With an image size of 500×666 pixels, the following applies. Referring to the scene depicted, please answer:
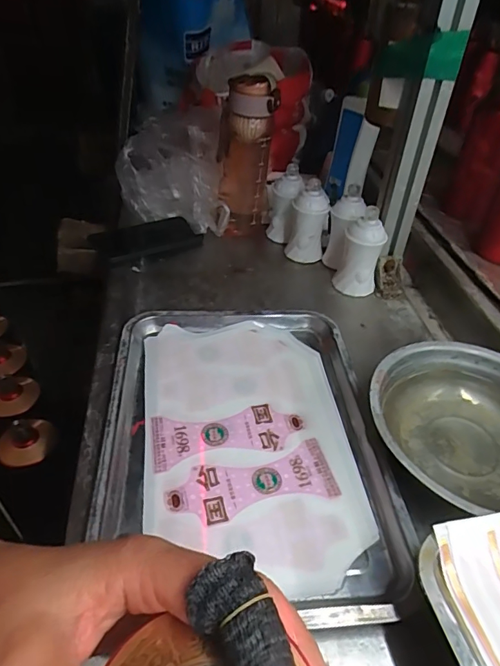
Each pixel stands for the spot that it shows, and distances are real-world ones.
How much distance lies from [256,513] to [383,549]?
106mm

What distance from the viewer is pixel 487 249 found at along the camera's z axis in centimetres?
67.0

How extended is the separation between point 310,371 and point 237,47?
82.8 cm

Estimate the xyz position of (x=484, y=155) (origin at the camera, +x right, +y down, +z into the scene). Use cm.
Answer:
(37.8, -28.6, 71.9)

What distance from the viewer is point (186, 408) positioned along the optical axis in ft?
1.51

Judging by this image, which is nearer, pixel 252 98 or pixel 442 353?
pixel 442 353

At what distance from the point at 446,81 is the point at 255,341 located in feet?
1.20

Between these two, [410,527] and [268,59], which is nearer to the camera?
[410,527]

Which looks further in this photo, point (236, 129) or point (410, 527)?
point (236, 129)

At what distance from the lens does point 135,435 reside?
43.0 cm

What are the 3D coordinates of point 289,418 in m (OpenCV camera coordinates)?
(0.041, 0.088, 0.459)

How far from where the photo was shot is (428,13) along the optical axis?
0.48 meters

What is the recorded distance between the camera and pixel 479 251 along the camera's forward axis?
0.68 metres

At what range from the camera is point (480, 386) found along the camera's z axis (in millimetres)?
478

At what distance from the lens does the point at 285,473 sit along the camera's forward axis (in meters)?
0.41

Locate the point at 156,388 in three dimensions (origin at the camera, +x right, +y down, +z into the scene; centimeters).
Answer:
(-10.0, 5.9, 47.6)

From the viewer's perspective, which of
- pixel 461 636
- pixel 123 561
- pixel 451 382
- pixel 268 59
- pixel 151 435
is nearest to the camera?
pixel 123 561

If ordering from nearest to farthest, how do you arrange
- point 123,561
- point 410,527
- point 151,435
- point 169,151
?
point 123,561, point 410,527, point 151,435, point 169,151

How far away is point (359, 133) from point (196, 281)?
386 mm

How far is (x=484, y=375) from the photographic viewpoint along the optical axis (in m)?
0.48

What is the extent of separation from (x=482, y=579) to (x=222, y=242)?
1.841 feet

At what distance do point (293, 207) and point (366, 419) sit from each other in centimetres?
37.2

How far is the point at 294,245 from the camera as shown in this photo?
26.88 inches
